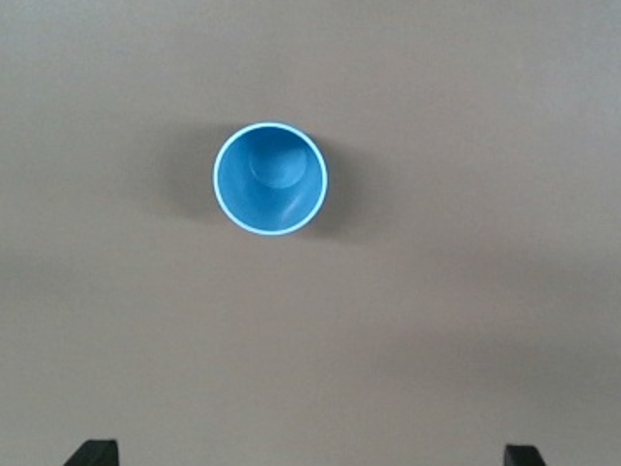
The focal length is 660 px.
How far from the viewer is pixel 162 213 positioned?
570 millimetres

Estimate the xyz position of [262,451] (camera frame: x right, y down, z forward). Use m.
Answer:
(-0.044, 0.205, 0.623)

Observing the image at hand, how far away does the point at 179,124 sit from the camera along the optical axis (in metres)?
0.55

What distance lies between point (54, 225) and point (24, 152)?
65 mm

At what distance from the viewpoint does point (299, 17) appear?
0.53 meters

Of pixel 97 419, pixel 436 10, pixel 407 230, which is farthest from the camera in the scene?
pixel 97 419

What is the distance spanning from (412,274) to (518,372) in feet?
0.46

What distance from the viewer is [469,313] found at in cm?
58.6

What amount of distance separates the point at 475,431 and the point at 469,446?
1.7cm

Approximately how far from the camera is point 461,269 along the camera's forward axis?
0.58 m

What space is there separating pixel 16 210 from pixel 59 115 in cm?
9.1

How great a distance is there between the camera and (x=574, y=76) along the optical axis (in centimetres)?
53.5

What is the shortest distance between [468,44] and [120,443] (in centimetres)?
47.5

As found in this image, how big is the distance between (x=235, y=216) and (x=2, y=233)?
0.742 feet

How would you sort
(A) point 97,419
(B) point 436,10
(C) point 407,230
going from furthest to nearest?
(A) point 97,419, (C) point 407,230, (B) point 436,10

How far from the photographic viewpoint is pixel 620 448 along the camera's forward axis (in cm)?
61.6

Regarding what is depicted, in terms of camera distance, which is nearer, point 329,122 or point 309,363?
point 329,122

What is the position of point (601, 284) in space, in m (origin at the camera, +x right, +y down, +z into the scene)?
(0.266, 0.047, 0.577)

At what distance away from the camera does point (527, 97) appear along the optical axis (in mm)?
540

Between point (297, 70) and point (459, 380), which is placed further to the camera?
point (459, 380)

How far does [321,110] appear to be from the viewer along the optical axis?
54.7cm

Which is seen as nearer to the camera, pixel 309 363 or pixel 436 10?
pixel 436 10

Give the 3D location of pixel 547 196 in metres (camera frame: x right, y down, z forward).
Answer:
(0.209, -0.032, 0.559)
